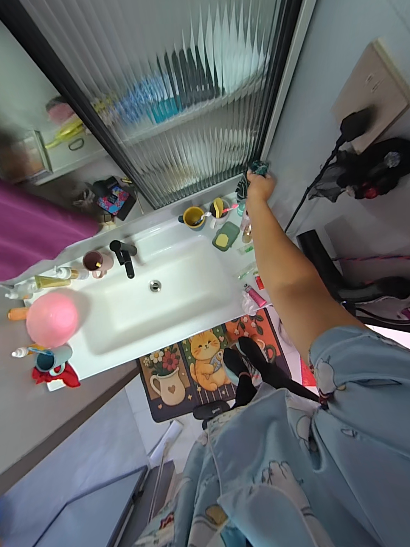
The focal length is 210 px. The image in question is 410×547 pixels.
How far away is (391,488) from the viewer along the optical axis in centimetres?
12.8

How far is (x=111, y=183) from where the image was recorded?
0.530 metres

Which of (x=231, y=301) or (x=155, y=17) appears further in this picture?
(x=231, y=301)

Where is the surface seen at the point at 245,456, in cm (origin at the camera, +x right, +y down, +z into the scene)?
(4.5, 20.5, 23.7)

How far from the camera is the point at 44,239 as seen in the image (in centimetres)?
49.7

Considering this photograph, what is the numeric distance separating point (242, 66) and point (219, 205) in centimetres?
47.0

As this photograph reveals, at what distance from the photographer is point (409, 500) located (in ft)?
0.395

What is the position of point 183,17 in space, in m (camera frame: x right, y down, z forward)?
(-0.037, -0.432, 0.358)

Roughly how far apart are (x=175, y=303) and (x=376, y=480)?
1.019m

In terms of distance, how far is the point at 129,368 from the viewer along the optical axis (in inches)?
74.24

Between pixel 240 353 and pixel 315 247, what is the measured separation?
3.363ft

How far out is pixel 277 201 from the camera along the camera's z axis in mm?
813

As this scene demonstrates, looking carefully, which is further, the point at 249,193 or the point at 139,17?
the point at 249,193

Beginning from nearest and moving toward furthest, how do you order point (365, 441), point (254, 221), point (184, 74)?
point (365, 441) < point (184, 74) < point (254, 221)

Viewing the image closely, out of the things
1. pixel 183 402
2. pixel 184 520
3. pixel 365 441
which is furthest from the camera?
pixel 183 402

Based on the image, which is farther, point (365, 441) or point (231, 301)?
point (231, 301)

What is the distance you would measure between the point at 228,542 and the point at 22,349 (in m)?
0.987

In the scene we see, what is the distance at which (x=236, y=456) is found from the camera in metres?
0.243

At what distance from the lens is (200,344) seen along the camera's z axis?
1.785 metres

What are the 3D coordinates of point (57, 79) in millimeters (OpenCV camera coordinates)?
(-161, -212, 232)

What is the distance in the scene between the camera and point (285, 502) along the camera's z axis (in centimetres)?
15.6

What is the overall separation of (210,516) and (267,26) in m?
0.609

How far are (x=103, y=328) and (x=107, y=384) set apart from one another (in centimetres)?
99.7
